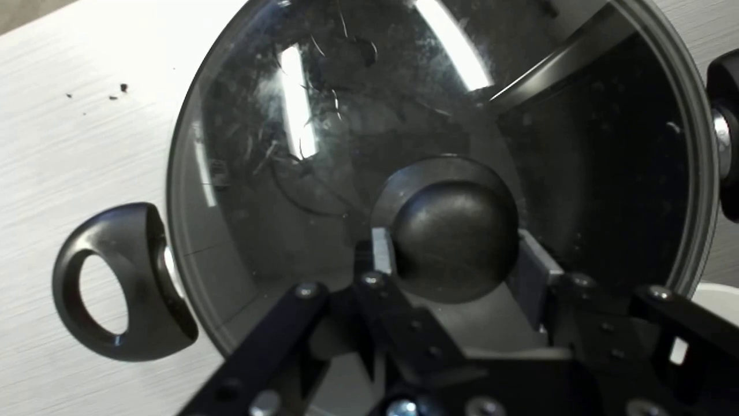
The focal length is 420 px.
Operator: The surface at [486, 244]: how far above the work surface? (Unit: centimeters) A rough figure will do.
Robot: 16 cm
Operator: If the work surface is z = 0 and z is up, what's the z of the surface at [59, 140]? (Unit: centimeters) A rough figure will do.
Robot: 0 cm
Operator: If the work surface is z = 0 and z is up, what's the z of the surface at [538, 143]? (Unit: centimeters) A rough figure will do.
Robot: 9 cm
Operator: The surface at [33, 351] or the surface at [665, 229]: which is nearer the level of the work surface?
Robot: the surface at [33, 351]
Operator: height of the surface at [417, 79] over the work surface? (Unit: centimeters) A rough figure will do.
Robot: 9 cm
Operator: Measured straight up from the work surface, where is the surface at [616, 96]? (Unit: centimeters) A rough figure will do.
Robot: 10 cm
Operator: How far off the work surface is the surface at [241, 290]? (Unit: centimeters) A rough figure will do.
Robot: 10 cm
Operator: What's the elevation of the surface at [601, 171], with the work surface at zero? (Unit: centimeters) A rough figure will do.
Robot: 9 cm
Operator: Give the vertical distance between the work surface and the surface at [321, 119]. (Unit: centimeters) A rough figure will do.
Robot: 10 cm
